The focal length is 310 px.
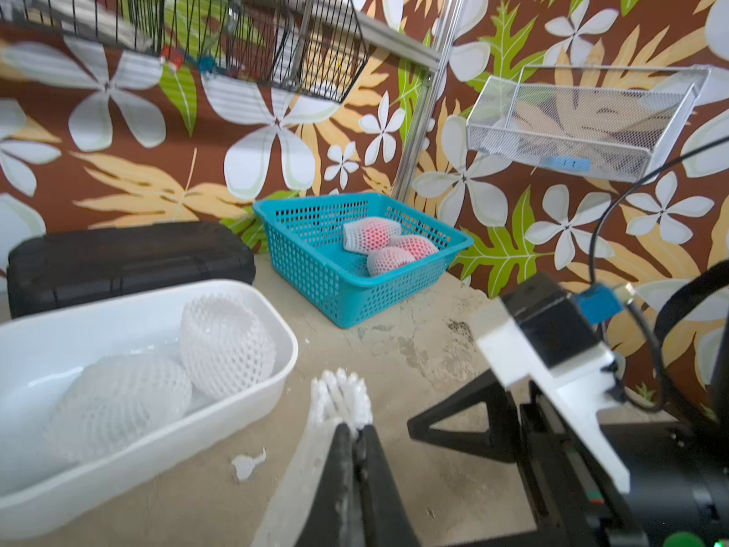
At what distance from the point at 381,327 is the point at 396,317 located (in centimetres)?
4.2

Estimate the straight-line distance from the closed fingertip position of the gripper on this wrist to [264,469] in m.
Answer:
0.226

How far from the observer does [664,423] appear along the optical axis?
0.564ft

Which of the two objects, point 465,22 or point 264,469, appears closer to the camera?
point 264,469

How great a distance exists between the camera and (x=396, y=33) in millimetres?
567

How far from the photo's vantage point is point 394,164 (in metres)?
0.783

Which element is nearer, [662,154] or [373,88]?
[662,154]

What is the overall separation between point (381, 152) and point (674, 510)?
70.0 centimetres

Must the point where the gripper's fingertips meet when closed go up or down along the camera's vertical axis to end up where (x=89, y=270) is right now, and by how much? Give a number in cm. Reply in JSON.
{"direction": "up", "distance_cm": 5.2}

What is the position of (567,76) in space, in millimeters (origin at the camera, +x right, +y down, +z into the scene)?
(353, -321, 544)

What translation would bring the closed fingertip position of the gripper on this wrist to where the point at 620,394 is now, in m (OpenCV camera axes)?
(0.127, 0.005, 0.058)

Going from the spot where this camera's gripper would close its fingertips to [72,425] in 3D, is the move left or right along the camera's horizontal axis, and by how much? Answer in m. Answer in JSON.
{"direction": "left", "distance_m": 0.165}

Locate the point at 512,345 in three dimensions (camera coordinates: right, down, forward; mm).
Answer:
(66, 30, 140)

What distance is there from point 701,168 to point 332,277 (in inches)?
21.70

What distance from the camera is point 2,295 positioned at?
370 mm

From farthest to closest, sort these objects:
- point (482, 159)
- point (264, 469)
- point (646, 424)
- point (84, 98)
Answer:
point (482, 159), point (84, 98), point (264, 469), point (646, 424)

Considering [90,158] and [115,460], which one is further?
[90,158]

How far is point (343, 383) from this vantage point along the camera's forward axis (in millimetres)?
119

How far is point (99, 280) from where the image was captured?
1.026 feet

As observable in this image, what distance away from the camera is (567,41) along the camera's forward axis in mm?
535

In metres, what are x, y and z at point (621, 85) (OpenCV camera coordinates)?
(0.406, -0.279, 0.496)

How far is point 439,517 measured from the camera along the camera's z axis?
27.8 cm

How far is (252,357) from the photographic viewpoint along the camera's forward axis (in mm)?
244

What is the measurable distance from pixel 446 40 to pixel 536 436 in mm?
760

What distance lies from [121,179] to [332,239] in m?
0.362

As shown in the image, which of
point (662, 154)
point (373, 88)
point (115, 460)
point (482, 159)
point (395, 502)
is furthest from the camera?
point (482, 159)

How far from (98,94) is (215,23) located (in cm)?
16.9
